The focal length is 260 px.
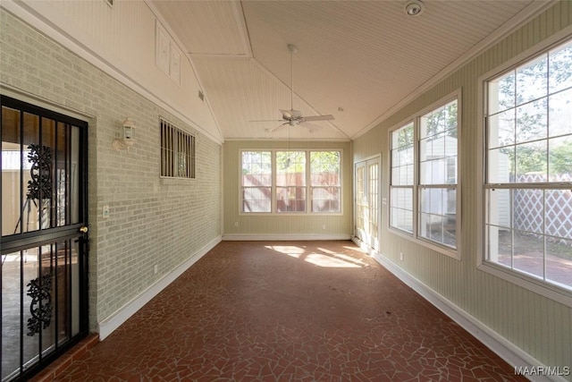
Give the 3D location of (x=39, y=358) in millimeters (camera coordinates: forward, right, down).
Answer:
(2049, -1931, 1310)

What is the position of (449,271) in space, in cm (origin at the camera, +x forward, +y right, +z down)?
(308, 192, 95)

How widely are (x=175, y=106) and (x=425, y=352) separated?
448 cm

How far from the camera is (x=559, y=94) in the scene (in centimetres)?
191

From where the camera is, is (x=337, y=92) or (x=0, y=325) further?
(x=337, y=92)

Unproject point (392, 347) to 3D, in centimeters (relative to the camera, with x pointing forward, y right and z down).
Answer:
(245, 100, 146)

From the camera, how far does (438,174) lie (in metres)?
3.37

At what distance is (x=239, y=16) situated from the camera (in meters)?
3.58

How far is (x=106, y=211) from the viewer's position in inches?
104

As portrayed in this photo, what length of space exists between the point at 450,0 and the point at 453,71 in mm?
887

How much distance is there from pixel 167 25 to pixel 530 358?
215 inches

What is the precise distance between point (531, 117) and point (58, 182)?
3983 mm

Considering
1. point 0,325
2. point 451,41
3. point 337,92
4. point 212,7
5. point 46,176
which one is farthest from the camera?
point 337,92

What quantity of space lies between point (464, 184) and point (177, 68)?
4352 mm

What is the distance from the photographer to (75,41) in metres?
2.19

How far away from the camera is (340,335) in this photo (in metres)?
2.63

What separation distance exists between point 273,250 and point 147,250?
3.21 metres

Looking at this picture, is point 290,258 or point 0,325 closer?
point 0,325

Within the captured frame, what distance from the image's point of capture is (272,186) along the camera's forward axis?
741 cm

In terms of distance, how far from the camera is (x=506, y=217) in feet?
7.75

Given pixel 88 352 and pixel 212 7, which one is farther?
pixel 212 7

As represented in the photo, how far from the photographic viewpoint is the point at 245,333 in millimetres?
2688

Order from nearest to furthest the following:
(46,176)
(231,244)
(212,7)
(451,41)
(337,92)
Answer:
1. (46,176)
2. (451,41)
3. (212,7)
4. (337,92)
5. (231,244)
